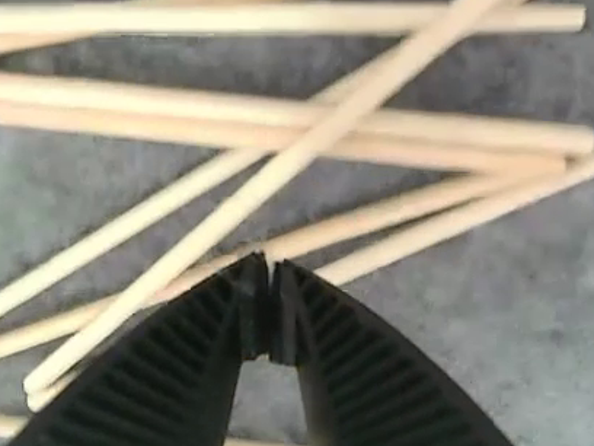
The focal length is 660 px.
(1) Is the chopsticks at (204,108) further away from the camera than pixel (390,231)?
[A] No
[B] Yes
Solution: A
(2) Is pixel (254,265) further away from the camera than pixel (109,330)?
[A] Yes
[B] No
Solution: B
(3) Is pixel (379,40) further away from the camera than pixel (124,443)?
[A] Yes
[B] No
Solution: A
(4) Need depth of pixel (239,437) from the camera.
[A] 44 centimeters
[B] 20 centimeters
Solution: B
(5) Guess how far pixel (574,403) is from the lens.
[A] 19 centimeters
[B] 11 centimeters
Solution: A
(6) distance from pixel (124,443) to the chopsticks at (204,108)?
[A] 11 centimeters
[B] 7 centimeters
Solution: B
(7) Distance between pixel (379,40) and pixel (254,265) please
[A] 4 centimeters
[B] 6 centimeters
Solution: B
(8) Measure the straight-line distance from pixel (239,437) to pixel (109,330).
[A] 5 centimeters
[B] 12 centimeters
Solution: A
